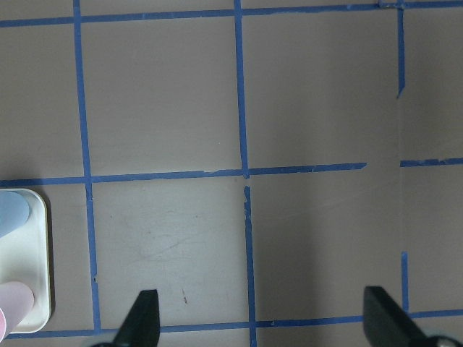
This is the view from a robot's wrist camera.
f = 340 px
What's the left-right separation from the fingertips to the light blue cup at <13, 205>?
32.1 cm to the left

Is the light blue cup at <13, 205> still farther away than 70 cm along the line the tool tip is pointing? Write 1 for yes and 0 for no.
0

